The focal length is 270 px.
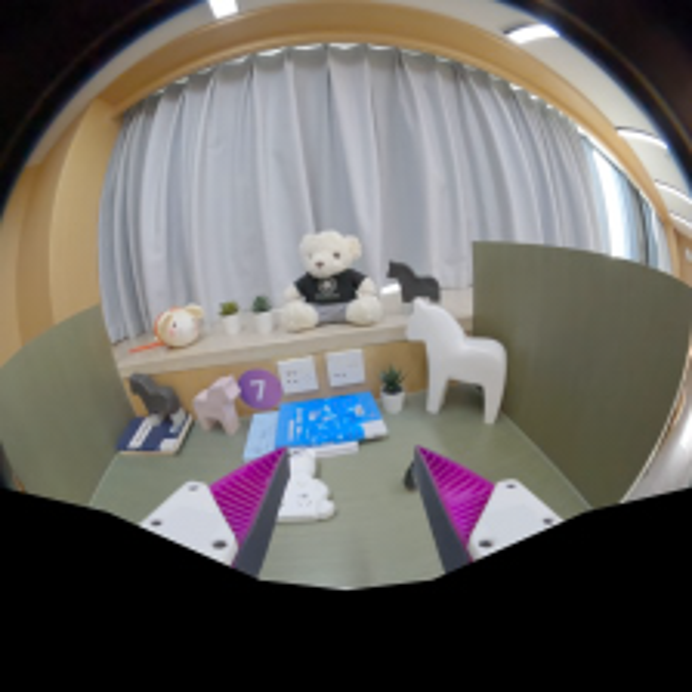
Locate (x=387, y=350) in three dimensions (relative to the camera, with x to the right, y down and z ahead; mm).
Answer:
(100, 13, 656)

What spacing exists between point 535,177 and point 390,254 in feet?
3.022

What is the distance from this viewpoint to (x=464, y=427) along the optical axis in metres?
0.544

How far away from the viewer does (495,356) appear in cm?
48.2

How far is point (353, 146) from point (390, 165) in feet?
0.623

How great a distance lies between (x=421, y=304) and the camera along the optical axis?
1.848 feet

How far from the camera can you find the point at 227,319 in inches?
27.85

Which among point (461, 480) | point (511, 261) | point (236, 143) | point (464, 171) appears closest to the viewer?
point (461, 480)

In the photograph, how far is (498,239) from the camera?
105.3cm

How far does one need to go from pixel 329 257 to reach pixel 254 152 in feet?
2.196

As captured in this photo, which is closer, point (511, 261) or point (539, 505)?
point (539, 505)

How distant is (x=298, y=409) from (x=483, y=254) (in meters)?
0.577

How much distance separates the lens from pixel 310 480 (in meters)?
0.412

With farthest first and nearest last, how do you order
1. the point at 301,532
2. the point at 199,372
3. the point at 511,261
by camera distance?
the point at 199,372, the point at 511,261, the point at 301,532

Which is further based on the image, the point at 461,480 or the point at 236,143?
the point at 236,143

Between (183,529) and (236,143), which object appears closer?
(183,529)

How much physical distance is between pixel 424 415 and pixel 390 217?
795 mm

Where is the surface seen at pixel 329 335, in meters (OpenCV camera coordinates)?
(-0.041, -0.023, 0.632)

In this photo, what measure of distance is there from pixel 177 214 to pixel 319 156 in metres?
0.627

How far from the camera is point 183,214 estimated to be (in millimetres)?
807

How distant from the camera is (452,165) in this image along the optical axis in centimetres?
90.9

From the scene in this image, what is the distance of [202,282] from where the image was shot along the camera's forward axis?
2.800 ft

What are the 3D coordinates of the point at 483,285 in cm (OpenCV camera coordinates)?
(32.4, -14.1, 57.2)
